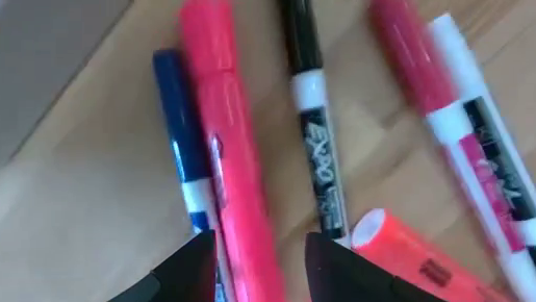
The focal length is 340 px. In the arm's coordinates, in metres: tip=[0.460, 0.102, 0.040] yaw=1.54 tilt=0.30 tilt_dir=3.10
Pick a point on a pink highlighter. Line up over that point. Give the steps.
Pink highlighter: at (234, 178)
Going straight down, the gripper lands at: (265, 243)
Offset right in the image ≈ -0.011 m
Offset up in the image ≈ 0.023 m
Image right, in the arm's axes = (cos(yaw), sin(yaw)) = (cos(1.54), sin(1.54)) = (0.031, 1.000)
Image up, in the arm's axes = (-sin(yaw), cos(yaw)) = (-1.000, 0.031)
Move = offset right × image right + offset up × image up = -0.011 × (0.031, 1.000) + 0.023 × (-1.000, 0.031) = (-0.023, -0.010) m
Target = tip + move = (0.460, 0.102) + (-0.023, -0.010) = (0.437, 0.092) m
Length of the move = √((-0.023)² + (-0.010)²) = 0.025 m
Lined up before moving (within 0.02 m)? 0.025 ≥ 0.02, so no
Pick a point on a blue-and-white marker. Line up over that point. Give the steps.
Blue-and-white marker: at (182, 135)
Going straight down, the gripper lands at: (265, 243)
Offset right in the image ≈ -0.029 m
Offset up in the image ≈ 0.038 m
Image right, in the arm's axes = (cos(yaw), sin(yaw)) = (cos(1.54), sin(1.54)) = (0.031, 1.000)
Image up, in the arm's axes = (-sin(yaw), cos(yaw)) = (-1.000, 0.031)
Move = offset right × image right + offset up × image up = -0.029 × (0.031, 1.000) + 0.038 × (-1.000, 0.031) = (-0.039, -0.028) m
Target = tip + move = (0.460, 0.102) + (-0.039, -0.028) = (0.421, 0.074) m
Length of the move = √((-0.039)² + (-0.028)²) = 0.048 m
Lined up before moving (within 0.02 m)? 0.048 ≥ 0.02, so no
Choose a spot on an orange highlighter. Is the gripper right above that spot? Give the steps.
Orange highlighter: at (422, 259)
Going straight down, the gripper lands at: (265, 243)
Offset right in the image ≈ 0.055 m
Offset up in the image ≈ -0.005 m
Image right, in the arm's axes = (cos(yaw), sin(yaw)) = (cos(1.54), sin(1.54)) = (0.031, 1.000)
Image up, in the arm's axes = (-sin(yaw), cos(yaw)) = (-1.000, 0.031)
Move = offset right × image right + offset up × image up = 0.055 × (0.031, 1.000) + (-0.005) × (-1.000, 0.031) = (0.007, 0.055) m
Target = tip + move = (0.460, 0.102) + (0.007, 0.055) = (0.467, 0.157) m
Length of the move = √(0.007² + 0.055²) = 0.055 m
Lined up (within 0.02 m)? 0.055 ≥ 0.02, so no
